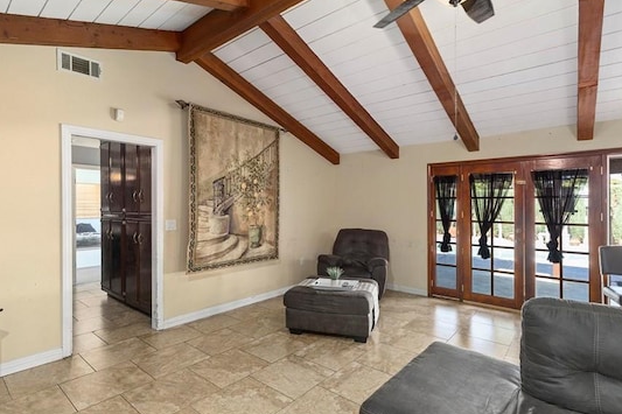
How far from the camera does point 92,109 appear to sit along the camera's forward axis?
3.16 meters

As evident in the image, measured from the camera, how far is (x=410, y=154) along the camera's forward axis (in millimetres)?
5160

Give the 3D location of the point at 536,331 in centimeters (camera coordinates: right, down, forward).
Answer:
(114, 63, 162)

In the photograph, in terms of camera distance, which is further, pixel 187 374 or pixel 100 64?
pixel 100 64

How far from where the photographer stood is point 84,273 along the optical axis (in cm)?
593

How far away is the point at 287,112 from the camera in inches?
193

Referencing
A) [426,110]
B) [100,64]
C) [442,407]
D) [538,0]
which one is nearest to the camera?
[442,407]

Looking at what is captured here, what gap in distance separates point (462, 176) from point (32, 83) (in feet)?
16.7

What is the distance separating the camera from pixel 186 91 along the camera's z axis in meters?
3.90

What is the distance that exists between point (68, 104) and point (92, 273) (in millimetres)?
4159

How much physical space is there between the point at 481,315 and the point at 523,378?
9.20ft

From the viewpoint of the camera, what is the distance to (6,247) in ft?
8.85

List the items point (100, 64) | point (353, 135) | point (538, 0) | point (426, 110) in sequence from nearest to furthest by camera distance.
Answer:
1. point (538, 0)
2. point (100, 64)
3. point (426, 110)
4. point (353, 135)

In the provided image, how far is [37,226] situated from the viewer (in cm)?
285

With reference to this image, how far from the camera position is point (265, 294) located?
4865mm

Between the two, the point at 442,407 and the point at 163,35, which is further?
the point at 163,35

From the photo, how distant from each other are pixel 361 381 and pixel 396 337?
3.27 ft

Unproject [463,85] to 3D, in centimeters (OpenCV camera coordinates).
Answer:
(172, -136, 356)

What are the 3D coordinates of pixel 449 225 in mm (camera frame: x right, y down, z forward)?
(2117, 279, 4872)

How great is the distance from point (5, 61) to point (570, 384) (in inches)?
173

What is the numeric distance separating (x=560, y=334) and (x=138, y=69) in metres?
4.22

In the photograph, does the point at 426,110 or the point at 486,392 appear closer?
the point at 486,392

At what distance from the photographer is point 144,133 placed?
3.55 m
